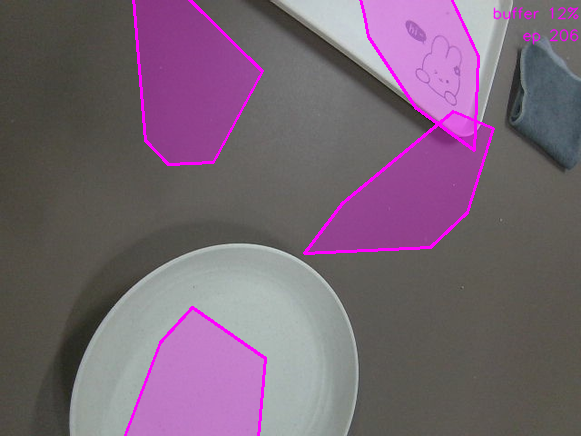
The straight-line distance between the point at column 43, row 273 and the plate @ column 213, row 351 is 0.127m.
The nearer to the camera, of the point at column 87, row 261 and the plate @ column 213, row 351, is the point at column 87, row 261.
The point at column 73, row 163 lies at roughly 0.262m from the camera.
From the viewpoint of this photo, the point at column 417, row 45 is 0.401m away.
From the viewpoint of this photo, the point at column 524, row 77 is 0.490m away.
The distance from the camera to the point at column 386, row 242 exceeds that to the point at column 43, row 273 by 0.149m.
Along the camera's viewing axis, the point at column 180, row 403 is 0.300m out.
